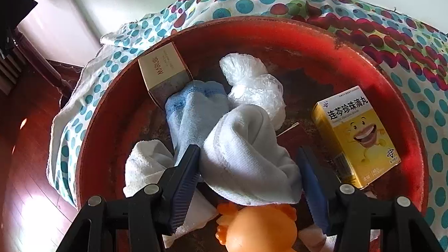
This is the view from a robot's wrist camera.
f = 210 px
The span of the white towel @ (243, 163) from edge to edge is 43 mm.
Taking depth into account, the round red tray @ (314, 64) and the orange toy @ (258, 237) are 192 mm apart.
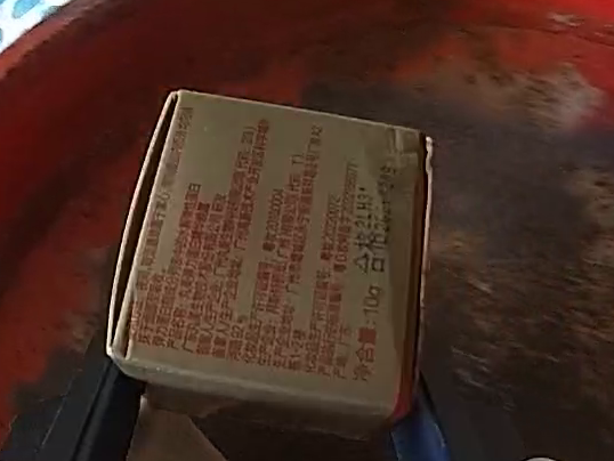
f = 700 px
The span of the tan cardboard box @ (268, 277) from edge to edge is 44 mm.
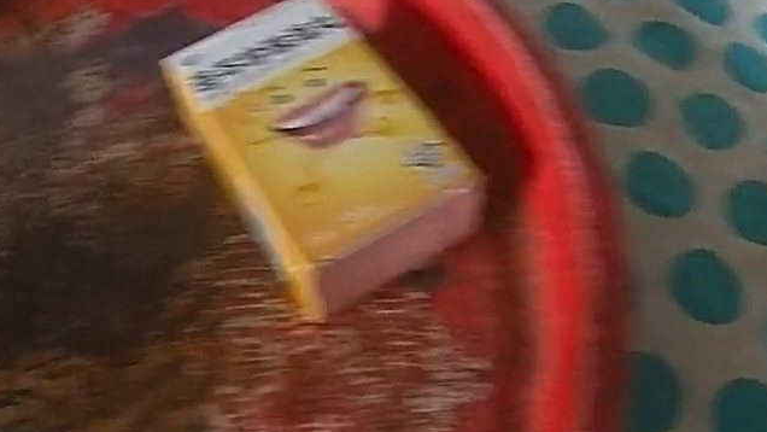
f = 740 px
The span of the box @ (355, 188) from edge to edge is 55 mm.
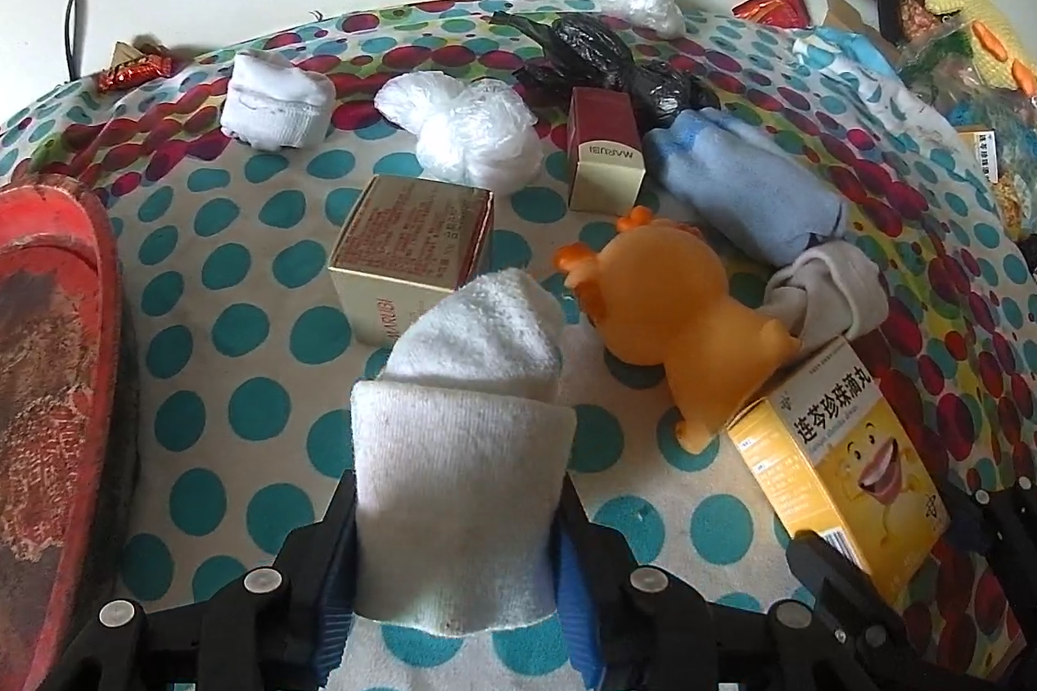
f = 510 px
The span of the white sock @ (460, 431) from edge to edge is 44 mm.
